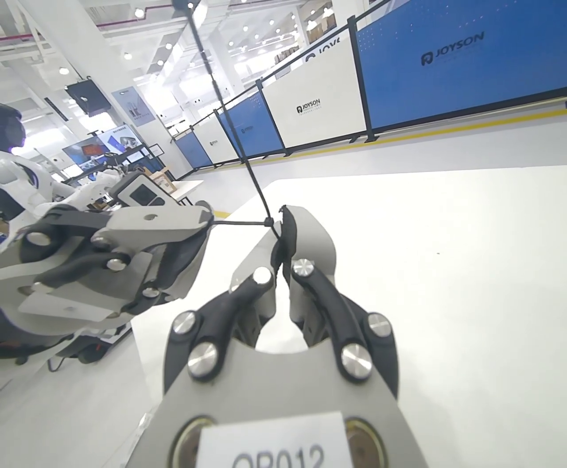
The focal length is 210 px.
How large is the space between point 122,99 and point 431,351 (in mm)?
6005

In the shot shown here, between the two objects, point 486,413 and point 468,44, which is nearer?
point 486,413

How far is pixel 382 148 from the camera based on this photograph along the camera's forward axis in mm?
2003

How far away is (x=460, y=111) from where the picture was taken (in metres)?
1.755

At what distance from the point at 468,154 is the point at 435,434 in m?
1.821

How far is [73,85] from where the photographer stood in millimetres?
3745

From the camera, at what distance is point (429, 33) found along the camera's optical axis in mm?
1586

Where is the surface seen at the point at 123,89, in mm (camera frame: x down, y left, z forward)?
(-2830, 3432, 4122)

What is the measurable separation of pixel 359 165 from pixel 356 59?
105.5 cm

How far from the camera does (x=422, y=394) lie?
17.1 cm

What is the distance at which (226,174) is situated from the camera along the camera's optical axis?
12.195ft

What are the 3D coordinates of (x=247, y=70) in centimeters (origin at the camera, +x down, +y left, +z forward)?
(-384.7, 97.5, 494.3)

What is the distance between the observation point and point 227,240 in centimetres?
53.6

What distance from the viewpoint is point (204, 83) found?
16.779 feet

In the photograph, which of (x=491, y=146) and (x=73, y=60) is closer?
(x=491, y=146)

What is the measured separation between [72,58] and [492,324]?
20.586 ft

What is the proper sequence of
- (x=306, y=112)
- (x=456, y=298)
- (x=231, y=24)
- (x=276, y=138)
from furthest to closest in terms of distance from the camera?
(x=231, y=24) → (x=276, y=138) → (x=306, y=112) → (x=456, y=298)

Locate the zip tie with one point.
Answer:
[233, 132]
